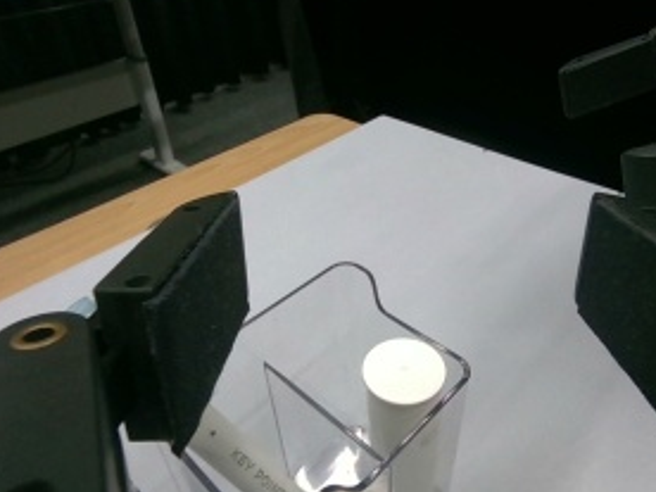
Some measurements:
Q1. Which is closer to where the photo was taken from, the short white cylinder at <402, 421> or the point at <141, 65>?
A1. short white cylinder at <402, 421>

Q2. Please tell me the depth of the point at <338, 291> as seen from the camera. (Unit: metres) Digits only.
A2. 0.190

Q3. camera to the point at <196, 395> longer than camera to the point at <459, 300>?
A3. No

Q4. Tell me the depth offset from the point at <343, 305> to the point at <10, 36>. (Unit: metres) Digits only.
A4. 1.592

Q5. Quick one: depth of the point at <8, 217> (metres)? Digits only.
A5. 1.751

